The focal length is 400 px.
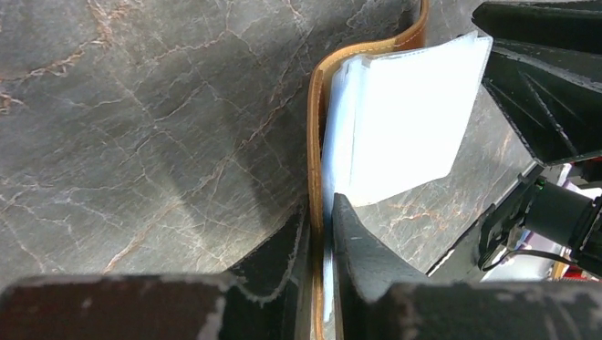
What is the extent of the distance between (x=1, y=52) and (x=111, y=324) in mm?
103

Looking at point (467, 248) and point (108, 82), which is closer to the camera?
point (108, 82)

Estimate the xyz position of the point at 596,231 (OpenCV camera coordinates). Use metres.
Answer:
(0.301, 0.062, 0.381)

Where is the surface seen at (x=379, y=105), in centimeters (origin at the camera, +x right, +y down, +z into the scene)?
(3.1, -2.6, 15.3)

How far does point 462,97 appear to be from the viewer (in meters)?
0.178

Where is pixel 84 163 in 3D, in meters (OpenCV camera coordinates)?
(-0.068, -0.002, 0.128)

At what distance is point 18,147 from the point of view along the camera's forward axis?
0.378 ft

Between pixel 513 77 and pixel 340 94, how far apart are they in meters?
0.100

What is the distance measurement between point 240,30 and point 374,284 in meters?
0.108

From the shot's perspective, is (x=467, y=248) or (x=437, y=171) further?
(x=467, y=248)

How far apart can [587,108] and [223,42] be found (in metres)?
0.160

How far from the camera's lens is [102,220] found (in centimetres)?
14.0

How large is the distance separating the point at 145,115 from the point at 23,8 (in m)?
0.043

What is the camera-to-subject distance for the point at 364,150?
0.523 feet

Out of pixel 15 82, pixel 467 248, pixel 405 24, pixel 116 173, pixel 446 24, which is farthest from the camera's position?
pixel 467 248

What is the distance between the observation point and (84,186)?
5.16 inches

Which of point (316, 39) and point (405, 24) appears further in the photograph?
point (405, 24)

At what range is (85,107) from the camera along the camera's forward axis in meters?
0.122

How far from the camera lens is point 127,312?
1.33 inches

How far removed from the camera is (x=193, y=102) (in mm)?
143

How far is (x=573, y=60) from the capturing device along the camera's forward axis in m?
0.153

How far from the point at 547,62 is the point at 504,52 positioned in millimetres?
20

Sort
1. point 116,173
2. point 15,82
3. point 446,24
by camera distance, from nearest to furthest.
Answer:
point 15,82, point 116,173, point 446,24
